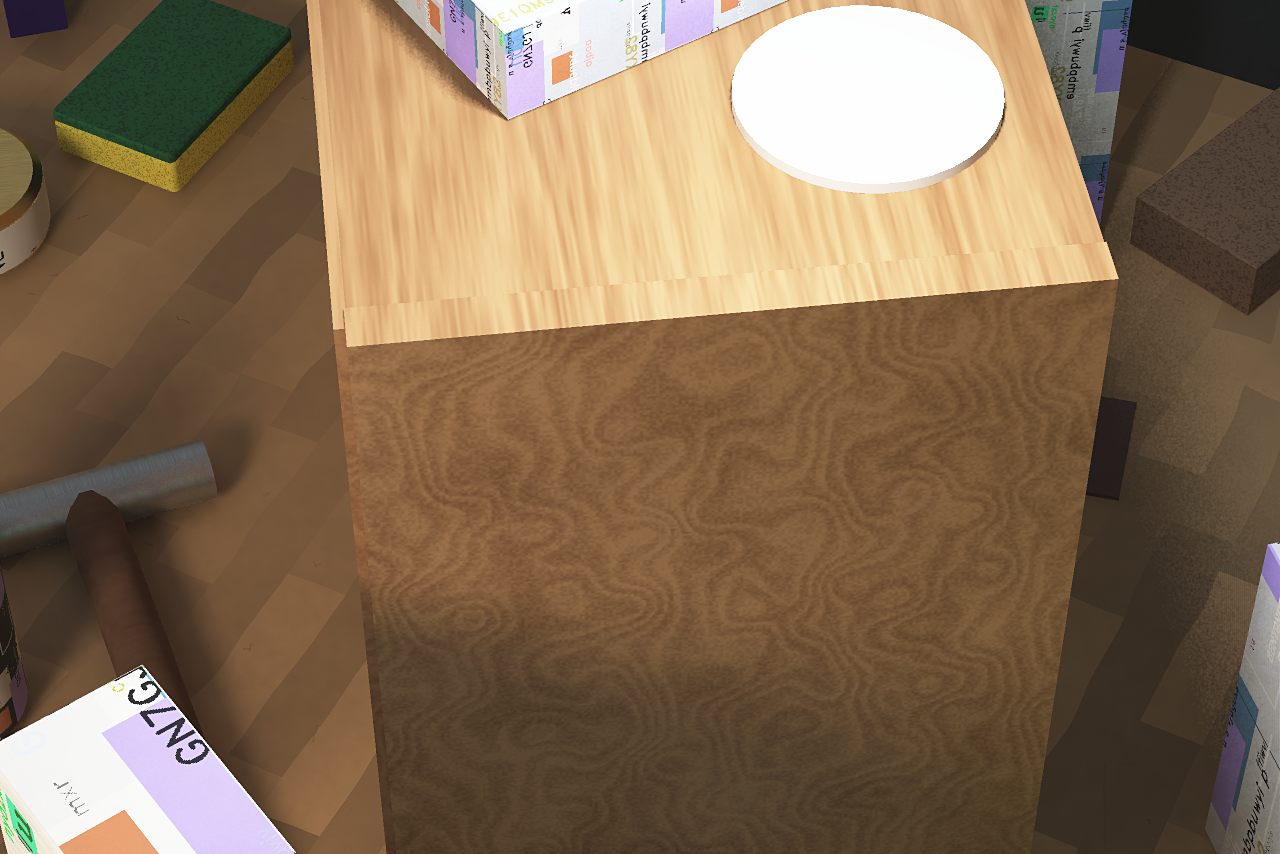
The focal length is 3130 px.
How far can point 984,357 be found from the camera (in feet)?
3.10

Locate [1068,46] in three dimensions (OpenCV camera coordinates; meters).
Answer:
(0.190, -0.169, 1.387)

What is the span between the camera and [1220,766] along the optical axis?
122.1 cm

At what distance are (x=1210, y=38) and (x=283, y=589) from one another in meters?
0.63

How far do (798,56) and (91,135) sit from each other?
0.61 metres

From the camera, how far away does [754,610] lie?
101.8 centimetres

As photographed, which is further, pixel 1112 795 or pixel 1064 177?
pixel 1112 795

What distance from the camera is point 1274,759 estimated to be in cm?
116.3

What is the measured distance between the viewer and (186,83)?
1.53 meters

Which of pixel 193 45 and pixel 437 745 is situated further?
pixel 193 45

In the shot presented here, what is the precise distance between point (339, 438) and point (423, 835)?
13.75 inches

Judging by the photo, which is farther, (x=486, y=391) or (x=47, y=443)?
(x=47, y=443)

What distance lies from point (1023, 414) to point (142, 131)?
0.66 metres

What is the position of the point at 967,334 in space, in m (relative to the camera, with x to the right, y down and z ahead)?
(0.098, -0.028, 0.937)

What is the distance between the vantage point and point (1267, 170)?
147.6cm

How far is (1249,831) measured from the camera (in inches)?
47.39

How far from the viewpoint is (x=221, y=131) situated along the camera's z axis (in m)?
1.53
